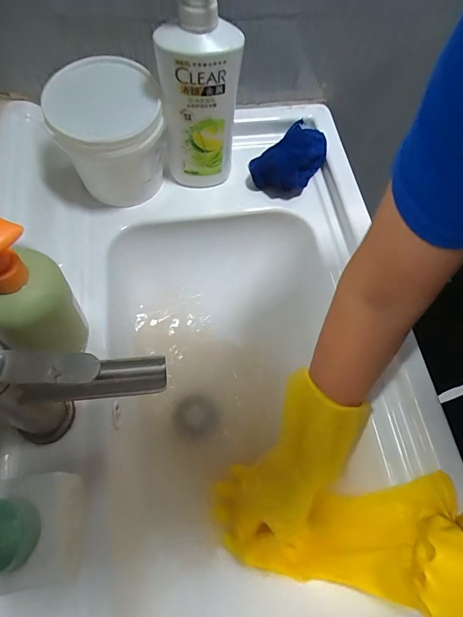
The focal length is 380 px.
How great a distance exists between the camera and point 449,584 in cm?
29.6

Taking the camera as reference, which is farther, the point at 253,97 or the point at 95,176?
the point at 253,97

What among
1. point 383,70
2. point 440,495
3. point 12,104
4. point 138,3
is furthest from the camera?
point 383,70

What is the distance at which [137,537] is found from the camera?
416 mm

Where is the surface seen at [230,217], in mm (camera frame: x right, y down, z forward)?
(-2, -124, 521)

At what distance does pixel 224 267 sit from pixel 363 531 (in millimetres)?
357

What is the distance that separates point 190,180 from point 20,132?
0.22 m

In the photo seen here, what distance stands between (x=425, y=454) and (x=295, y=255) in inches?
11.46

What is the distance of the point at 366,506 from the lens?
388 mm

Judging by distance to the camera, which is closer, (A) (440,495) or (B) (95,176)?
(A) (440,495)

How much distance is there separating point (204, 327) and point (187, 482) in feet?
0.68

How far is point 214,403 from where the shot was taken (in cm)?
52.6

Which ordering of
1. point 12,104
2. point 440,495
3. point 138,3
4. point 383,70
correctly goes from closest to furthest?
1. point 440,495
2. point 138,3
3. point 12,104
4. point 383,70

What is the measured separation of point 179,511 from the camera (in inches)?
17.48

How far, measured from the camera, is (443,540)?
0.30 m

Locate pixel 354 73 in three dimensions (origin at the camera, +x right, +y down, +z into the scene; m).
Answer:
(0.175, -0.333, 0.542)

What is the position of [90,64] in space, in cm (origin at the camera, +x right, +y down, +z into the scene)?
(-15.5, -26.8, 42.1)

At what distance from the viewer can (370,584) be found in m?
0.37

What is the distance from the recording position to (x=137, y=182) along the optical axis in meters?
0.47

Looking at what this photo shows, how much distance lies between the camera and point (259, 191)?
52.7 cm

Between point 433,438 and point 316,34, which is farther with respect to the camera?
point 316,34

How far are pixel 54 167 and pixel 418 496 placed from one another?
552mm

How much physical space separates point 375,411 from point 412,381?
0.05 meters
